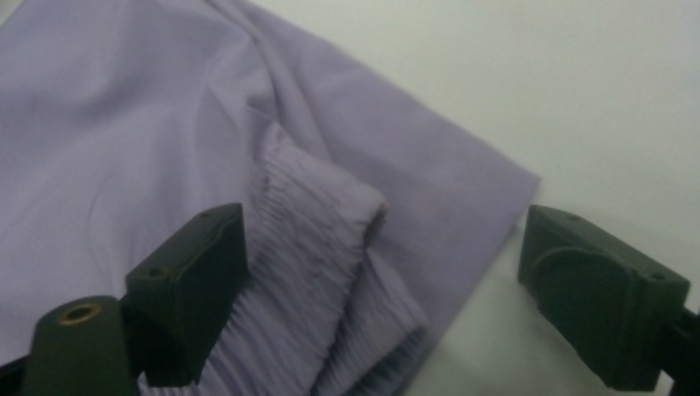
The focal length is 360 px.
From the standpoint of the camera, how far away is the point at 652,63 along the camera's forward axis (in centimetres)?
11.1

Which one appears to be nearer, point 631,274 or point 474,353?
point 631,274

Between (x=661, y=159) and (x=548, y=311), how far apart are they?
0.206 feet

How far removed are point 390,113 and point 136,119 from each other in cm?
9.1

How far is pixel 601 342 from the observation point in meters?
0.07

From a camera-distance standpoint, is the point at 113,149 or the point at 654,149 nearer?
the point at 654,149

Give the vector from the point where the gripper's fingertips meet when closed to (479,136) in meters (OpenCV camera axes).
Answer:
(0.033, -0.027, 0.004)

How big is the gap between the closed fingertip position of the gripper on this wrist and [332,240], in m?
0.03

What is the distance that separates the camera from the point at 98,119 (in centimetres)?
13.2

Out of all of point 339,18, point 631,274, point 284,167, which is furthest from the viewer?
point 339,18

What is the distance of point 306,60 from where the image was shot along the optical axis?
4.89 inches

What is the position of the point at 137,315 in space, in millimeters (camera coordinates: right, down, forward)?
(-38, 21, 64)

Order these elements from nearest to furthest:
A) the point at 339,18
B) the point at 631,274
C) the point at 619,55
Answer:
1. the point at 631,274
2. the point at 619,55
3. the point at 339,18

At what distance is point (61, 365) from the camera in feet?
0.16

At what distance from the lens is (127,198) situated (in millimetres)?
114

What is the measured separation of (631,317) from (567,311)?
1.3 centimetres

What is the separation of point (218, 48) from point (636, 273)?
0.439 feet

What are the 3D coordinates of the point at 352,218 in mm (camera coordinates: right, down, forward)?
(1, 5, 87)

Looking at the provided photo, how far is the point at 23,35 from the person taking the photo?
15.2cm

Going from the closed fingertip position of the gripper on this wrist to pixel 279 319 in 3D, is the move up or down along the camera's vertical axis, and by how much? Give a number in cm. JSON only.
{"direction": "down", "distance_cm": 2.4}

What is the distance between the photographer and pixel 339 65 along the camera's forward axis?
12.1 centimetres

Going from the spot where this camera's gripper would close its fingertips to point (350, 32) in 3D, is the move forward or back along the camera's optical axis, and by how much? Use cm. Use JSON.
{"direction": "forward", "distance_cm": 2.9}

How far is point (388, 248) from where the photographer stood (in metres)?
0.09

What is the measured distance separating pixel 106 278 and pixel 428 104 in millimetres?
114

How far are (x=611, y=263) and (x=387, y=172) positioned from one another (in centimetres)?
5.4

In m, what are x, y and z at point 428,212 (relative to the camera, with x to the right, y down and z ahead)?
(0.021, 0.004, 0.094)

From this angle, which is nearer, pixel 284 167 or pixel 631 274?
pixel 631 274
